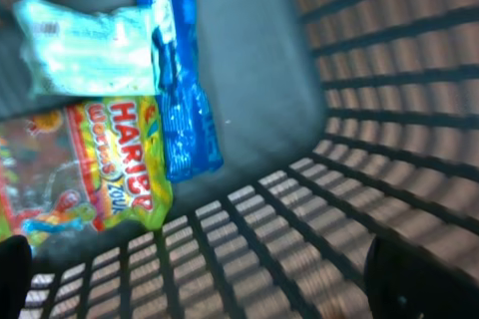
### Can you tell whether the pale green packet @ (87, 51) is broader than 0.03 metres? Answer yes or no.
yes

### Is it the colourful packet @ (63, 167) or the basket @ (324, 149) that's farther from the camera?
The basket is further.

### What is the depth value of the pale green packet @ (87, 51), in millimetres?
I'd say 290 millimetres.

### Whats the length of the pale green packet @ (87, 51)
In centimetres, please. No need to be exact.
It's 12 centimetres long.

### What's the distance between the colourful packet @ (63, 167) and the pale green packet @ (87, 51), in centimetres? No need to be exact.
Around 11 centimetres.

